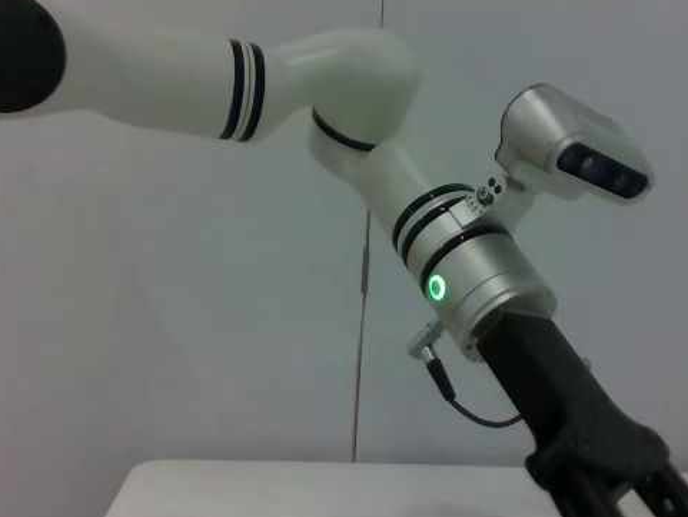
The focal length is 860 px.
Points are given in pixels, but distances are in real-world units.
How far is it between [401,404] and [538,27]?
33.0cm

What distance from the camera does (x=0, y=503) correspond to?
72.1 cm

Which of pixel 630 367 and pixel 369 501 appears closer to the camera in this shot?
pixel 369 501

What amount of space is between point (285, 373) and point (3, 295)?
0.229 metres

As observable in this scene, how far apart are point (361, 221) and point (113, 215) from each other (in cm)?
19.6

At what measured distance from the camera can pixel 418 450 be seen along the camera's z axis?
0.737 metres

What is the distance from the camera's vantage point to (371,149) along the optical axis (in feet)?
1.641

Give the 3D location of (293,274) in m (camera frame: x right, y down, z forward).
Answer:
(-0.041, 0.013, 0.716)

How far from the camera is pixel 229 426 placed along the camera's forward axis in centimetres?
72.8

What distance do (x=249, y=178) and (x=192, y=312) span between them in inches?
4.70

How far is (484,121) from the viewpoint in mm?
701

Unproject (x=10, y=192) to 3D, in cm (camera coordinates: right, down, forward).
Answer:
(-25.8, -5.1, 69.5)

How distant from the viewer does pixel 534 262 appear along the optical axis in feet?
2.365

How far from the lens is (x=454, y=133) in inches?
27.63

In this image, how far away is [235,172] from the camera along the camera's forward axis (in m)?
0.702

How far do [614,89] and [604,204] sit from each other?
94mm

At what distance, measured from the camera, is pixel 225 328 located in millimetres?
718

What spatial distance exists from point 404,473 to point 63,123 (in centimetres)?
38.3

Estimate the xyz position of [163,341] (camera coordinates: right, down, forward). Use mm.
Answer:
(-146, 68, 716)
